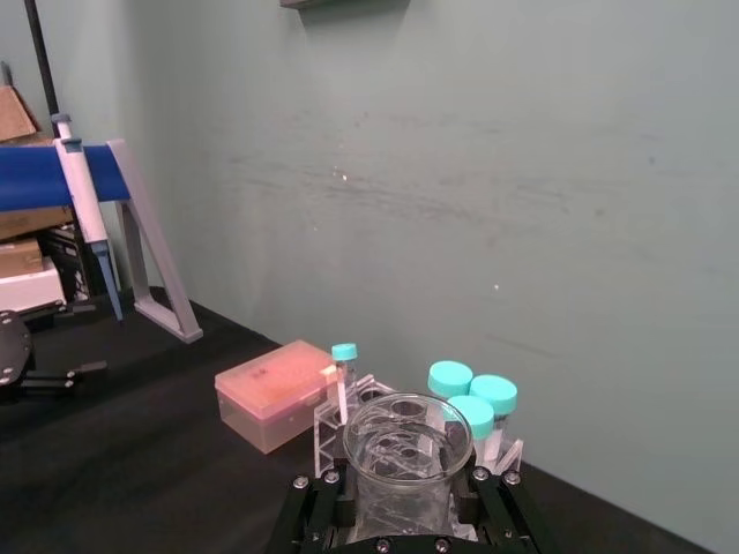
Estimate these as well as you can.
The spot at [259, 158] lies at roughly 1.007m from the camera.
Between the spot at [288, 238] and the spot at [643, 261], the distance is 0.691m.
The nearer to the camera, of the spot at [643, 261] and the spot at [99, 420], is the spot at [99, 420].
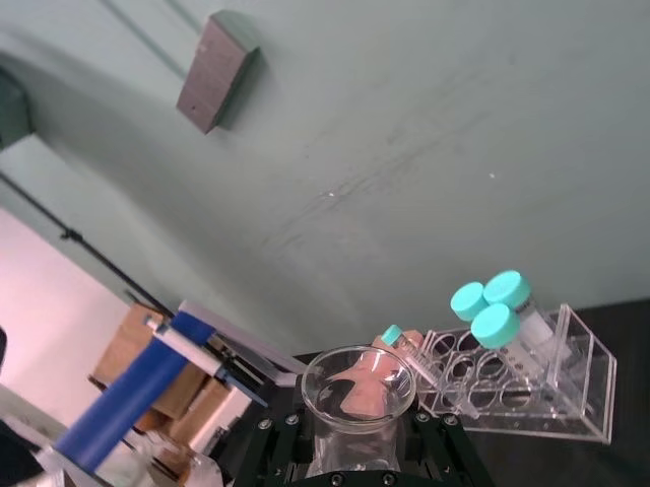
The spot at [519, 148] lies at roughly 0.436m from the camera.
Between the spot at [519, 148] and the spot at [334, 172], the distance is 0.255m.
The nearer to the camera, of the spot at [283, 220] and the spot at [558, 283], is the spot at [558, 283].
